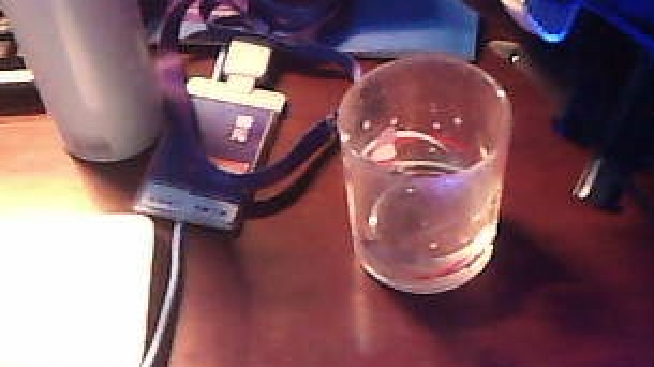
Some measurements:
What's the minimum gripper opening that fits around the cup at (425,121), in centimeters?

Somewhere near 7.4cm.

Tell me the actual length of the cup at (425,121). Measure in centimeters.

It's 11.6cm long.

What's the range from the camera to the cup at (425,121), in centimeters?

It's about 48.5cm away.

